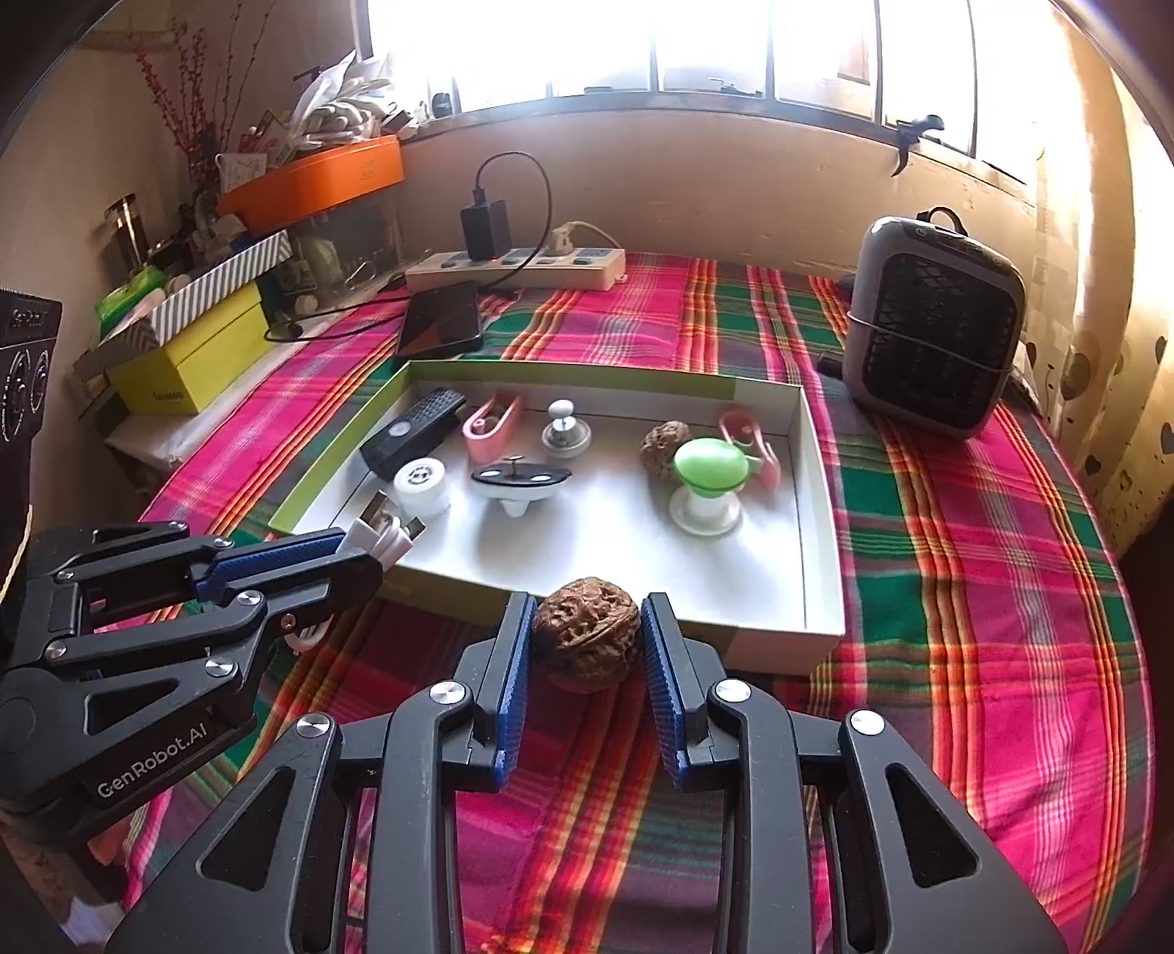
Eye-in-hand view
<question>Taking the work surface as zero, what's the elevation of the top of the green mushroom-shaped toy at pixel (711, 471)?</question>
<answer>3.3 cm.</answer>
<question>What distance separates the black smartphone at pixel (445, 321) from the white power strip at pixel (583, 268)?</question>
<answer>14.6 cm.</answer>
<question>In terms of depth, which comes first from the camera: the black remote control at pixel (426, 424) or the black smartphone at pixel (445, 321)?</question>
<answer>The black remote control.</answer>
